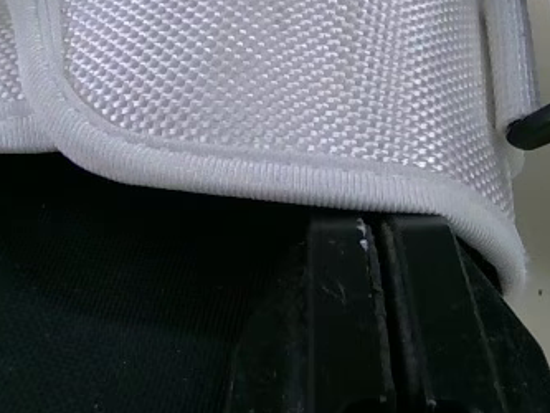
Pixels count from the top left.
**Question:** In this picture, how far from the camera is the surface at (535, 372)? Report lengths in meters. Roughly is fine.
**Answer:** Its depth is about 0.06 m.

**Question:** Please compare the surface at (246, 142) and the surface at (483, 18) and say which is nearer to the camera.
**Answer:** The surface at (246, 142) is nearer.

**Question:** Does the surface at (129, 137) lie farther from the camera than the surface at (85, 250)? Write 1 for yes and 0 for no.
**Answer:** 0

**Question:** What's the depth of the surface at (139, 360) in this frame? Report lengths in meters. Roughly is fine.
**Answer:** Roughly 0.10 m from the viewpoint.

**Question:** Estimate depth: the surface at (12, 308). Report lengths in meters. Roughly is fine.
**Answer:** Roughly 0.11 m from the viewpoint.

